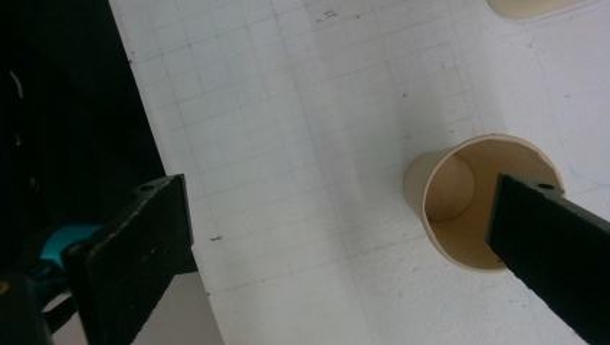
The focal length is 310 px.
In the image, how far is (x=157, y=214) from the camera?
82 mm

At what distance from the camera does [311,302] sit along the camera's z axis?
248mm

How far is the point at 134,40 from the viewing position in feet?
0.796

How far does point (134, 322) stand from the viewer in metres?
0.070

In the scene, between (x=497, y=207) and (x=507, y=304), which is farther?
(x=507, y=304)

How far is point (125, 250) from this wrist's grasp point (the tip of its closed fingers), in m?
0.066

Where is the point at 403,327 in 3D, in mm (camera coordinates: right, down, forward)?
(78, 122, 245)

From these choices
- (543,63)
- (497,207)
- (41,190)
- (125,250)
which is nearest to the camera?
(125,250)

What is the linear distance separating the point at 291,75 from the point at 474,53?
5.34 inches

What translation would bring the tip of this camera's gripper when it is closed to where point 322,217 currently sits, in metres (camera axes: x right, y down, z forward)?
(0.005, 0.029, 0.130)

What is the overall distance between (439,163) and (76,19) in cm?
41.2

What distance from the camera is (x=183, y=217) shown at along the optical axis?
99 millimetres

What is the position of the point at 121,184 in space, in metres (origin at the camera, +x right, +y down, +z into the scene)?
(-0.208, 0.014, 0.354)

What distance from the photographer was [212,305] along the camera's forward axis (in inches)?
9.95

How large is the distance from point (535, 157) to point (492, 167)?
0.157 ft

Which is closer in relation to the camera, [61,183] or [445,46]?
[445,46]

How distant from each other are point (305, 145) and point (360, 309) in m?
0.136

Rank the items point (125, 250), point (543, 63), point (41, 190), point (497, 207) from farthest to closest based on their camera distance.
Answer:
point (41, 190)
point (543, 63)
point (497, 207)
point (125, 250)

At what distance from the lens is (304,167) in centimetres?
24.1

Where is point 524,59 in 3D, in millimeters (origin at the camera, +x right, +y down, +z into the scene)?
(161, -82, 227)

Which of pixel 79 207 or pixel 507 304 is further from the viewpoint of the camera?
pixel 79 207

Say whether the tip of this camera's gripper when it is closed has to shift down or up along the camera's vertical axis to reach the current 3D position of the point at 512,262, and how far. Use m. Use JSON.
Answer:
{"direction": "down", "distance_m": 0.018}

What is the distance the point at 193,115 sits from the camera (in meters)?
0.244

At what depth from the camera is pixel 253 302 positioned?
0.822 feet

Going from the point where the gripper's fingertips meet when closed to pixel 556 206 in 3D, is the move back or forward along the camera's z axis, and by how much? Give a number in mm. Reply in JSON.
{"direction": "back", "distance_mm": 43}

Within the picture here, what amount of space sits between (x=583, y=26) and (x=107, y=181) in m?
0.459

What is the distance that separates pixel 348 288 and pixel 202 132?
0.168 meters
